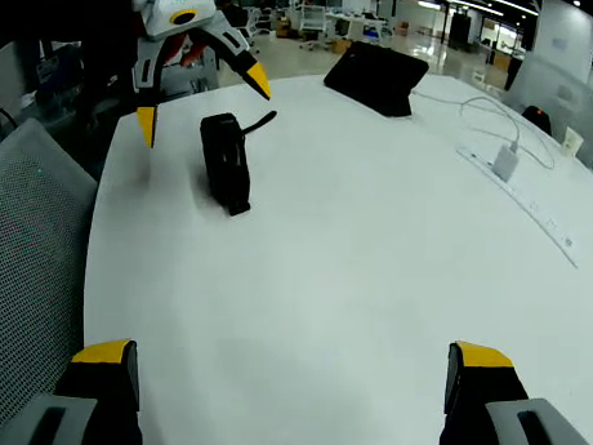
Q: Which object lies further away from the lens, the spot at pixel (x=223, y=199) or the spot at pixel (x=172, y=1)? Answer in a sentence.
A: Of the pair the spot at pixel (x=223, y=199) and the spot at pixel (x=172, y=1), the one farther out is the spot at pixel (x=223, y=199).
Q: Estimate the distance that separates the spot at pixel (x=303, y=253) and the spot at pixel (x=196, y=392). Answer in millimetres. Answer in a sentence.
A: A string stretched from the spot at pixel (x=303, y=253) to the spot at pixel (x=196, y=392) would measure 154 millimeters.
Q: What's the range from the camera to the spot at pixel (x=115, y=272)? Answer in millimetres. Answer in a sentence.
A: The camera is separated from the spot at pixel (x=115, y=272) by 230 millimeters.
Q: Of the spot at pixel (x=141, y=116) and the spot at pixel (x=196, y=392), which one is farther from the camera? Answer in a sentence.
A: Of the spot at pixel (x=196, y=392) and the spot at pixel (x=141, y=116), the one with the larger depth is the spot at pixel (x=141, y=116).
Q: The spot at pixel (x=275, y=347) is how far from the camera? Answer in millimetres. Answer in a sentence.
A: The distance between the lens and the spot at pixel (x=275, y=347) is 192 millimeters.
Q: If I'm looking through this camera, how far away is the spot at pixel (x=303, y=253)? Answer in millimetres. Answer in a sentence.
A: In camera coordinates, the spot at pixel (x=303, y=253) has a depth of 251 millimeters.
